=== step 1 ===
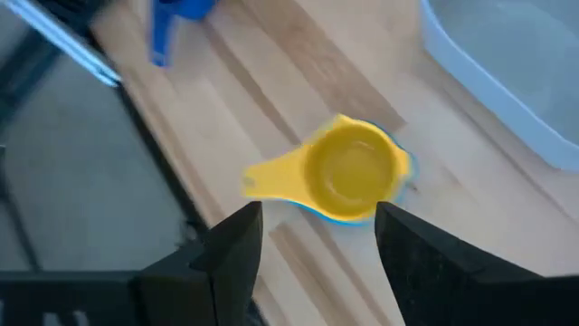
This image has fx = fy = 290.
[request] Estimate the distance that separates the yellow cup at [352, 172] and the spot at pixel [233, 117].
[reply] roughly 6.0 inches
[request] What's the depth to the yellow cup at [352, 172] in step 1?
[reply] Looks like 10.3 inches.
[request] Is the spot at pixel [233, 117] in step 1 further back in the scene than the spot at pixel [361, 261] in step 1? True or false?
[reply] True.
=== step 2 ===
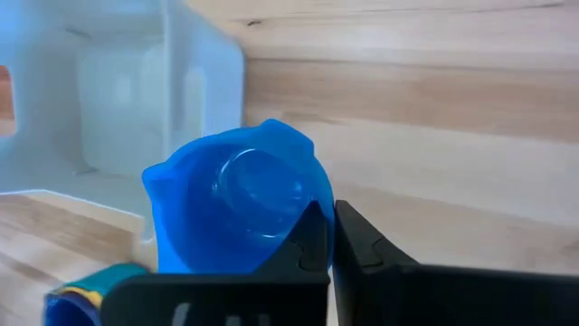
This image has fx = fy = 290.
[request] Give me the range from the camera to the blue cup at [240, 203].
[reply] About 5.2 inches.
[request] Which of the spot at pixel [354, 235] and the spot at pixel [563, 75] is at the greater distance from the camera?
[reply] The spot at pixel [563, 75] sits farther back.
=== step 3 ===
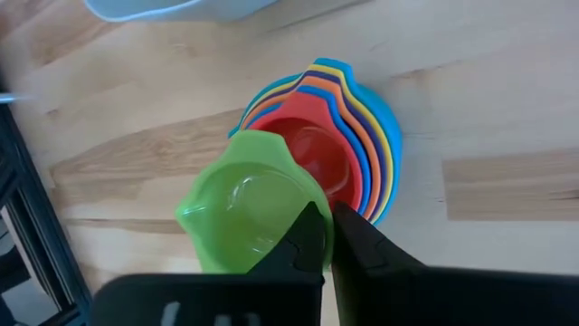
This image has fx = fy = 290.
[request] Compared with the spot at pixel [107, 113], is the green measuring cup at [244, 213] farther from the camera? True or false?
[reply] False.
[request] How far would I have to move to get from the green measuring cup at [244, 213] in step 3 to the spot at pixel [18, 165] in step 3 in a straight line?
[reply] My estimate is 16.3 inches.
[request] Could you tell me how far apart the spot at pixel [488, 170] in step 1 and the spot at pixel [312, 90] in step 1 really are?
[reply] Somewhere around 6.9 inches.
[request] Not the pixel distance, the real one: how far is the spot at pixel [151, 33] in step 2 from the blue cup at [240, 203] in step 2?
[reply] Just about 7.3 inches.
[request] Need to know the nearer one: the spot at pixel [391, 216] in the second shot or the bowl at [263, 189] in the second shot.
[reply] The bowl at [263, 189] in the second shot is closer to the camera.
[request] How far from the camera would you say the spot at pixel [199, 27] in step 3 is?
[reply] 8.1 inches or so.
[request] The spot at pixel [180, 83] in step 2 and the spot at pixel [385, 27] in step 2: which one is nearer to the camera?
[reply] The spot at pixel [180, 83] in step 2, it seems.
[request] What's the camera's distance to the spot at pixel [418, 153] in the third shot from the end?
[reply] It's about 10.4 inches away.
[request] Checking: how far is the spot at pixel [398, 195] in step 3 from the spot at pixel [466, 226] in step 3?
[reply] My estimate is 1.6 inches.
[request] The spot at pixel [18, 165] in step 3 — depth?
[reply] Depth: 14.6 inches.
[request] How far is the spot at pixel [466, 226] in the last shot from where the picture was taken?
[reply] The spot at pixel [466, 226] in the last shot sits about 6.7 inches away.
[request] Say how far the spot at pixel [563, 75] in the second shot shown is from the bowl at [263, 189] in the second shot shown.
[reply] I'd say 6.3 inches.
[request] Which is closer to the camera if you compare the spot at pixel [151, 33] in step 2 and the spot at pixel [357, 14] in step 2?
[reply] Closer: the spot at pixel [357, 14] in step 2
